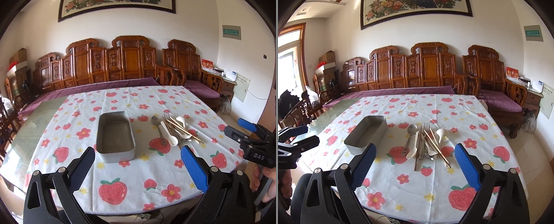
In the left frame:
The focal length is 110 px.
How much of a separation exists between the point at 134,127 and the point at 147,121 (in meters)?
0.070

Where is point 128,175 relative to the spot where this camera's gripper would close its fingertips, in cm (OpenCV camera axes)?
(-2.7, 13.8, 15.1)

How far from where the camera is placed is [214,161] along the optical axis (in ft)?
0.967

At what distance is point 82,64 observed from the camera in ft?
4.006

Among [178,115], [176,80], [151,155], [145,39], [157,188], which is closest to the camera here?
[157,188]

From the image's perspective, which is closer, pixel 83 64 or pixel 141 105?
pixel 141 105

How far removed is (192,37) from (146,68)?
1.054 m

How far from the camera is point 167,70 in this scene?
3.405 feet

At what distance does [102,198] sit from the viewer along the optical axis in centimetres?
21.4

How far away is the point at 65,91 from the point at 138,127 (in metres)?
1.248

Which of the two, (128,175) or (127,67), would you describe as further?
(127,67)

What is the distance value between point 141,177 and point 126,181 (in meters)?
0.045

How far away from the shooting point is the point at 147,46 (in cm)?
124.9

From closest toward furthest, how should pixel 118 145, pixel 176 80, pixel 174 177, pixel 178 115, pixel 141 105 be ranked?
1. pixel 174 177
2. pixel 118 145
3. pixel 178 115
4. pixel 141 105
5. pixel 176 80

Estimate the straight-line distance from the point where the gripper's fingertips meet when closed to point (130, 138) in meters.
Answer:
0.277

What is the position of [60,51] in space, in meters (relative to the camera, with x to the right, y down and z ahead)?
(-1.202, -1.015, 1.063)

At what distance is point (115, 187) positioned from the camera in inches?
9.74

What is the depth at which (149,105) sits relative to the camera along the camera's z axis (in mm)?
603

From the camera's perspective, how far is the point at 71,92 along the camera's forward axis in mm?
1109

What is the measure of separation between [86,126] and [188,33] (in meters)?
1.941

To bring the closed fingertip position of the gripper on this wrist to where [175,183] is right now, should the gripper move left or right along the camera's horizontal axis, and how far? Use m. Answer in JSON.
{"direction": "right", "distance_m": 0.111}

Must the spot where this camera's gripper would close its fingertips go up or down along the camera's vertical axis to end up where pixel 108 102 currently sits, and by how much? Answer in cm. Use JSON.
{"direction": "up", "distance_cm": 12.4}

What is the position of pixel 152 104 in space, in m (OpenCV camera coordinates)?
(0.086, -0.075, 0.616)

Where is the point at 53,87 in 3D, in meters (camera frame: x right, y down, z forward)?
(-1.329, -0.462, 1.245)

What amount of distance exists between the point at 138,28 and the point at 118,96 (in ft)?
3.995

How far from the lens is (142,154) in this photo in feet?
1.124

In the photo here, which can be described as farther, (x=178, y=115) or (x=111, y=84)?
(x=111, y=84)
